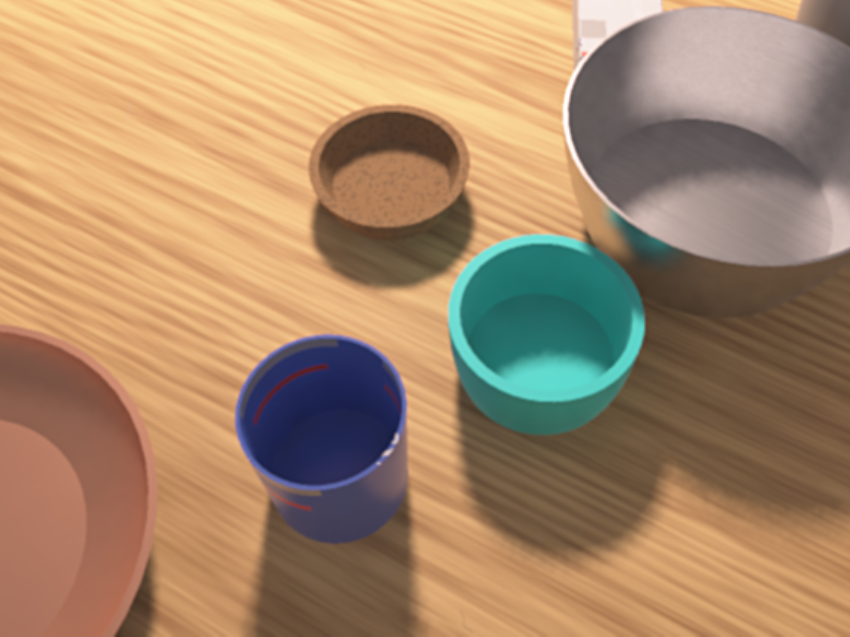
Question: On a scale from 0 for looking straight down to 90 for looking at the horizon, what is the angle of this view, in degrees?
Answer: 32 degrees

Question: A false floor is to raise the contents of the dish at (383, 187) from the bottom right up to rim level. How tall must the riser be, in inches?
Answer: 0.5 inches

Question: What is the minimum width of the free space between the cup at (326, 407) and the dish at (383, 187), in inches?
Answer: 2.7 inches

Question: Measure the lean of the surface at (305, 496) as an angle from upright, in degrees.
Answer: 1 degree

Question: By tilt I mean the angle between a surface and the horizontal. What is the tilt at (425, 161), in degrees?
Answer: 0 degrees

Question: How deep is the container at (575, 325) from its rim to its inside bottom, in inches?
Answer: 1.1 inches

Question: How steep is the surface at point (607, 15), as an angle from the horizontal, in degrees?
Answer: 0 degrees

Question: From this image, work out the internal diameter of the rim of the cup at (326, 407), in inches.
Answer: 1.8 inches

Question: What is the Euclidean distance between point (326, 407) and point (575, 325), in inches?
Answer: 3.7 inches

